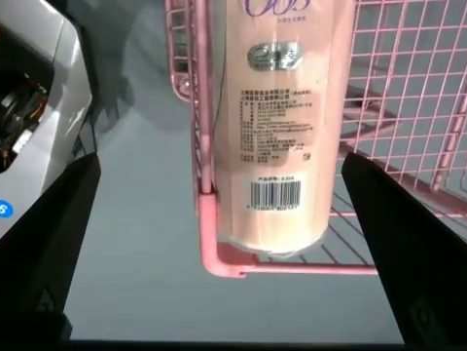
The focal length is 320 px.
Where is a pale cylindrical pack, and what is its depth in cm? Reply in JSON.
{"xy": [280, 39], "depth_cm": 15.5}
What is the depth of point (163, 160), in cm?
94.2
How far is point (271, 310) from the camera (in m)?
1.29
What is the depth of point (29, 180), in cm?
73.5
